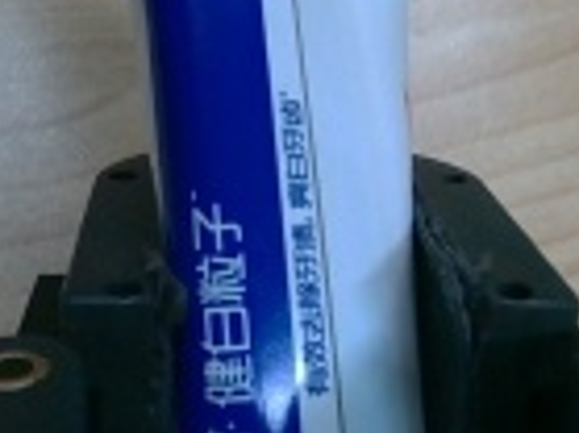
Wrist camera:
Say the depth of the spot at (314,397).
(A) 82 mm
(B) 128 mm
(A)

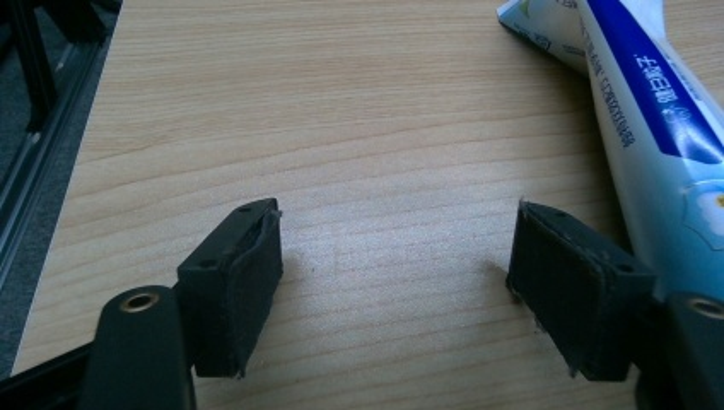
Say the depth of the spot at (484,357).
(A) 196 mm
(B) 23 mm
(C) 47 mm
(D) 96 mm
(D)

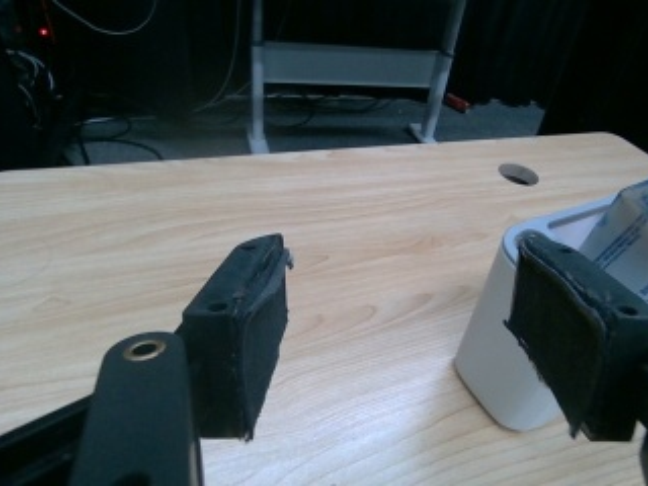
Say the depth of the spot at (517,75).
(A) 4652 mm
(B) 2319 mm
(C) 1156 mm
(B)

